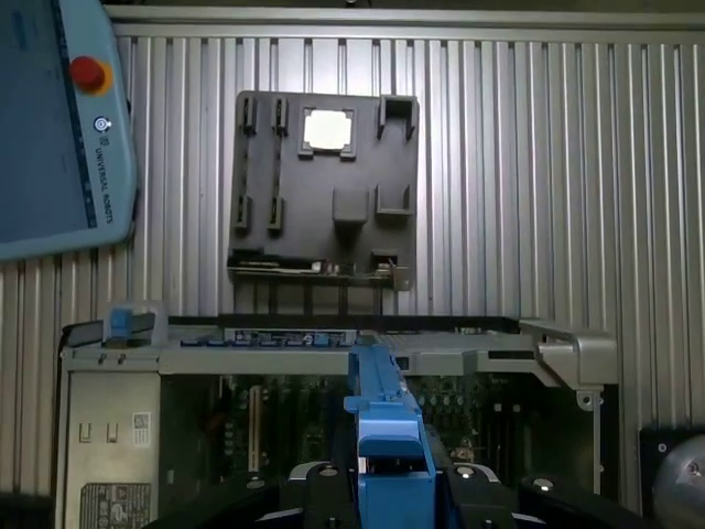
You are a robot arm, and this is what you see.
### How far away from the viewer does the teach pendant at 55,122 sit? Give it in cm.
45.3 centimetres.

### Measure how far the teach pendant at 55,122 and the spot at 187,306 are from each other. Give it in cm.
23.8 centimetres.

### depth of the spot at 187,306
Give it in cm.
47.8 centimetres.

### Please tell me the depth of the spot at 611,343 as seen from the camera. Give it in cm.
32.5 centimetres.

